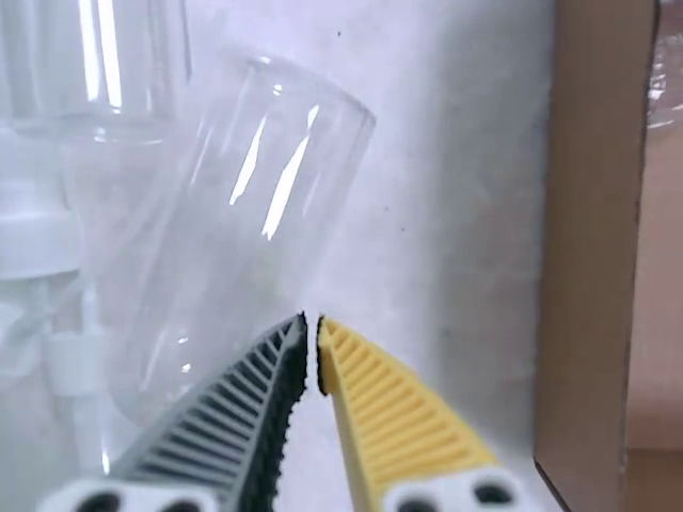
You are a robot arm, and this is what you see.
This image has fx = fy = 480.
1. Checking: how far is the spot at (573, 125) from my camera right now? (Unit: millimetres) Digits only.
129
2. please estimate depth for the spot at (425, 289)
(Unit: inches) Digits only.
5.8
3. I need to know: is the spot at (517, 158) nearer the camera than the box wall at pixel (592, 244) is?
No
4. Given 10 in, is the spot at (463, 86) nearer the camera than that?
Yes
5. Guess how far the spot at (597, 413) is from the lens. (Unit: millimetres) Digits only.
115
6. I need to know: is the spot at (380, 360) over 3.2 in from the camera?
Yes
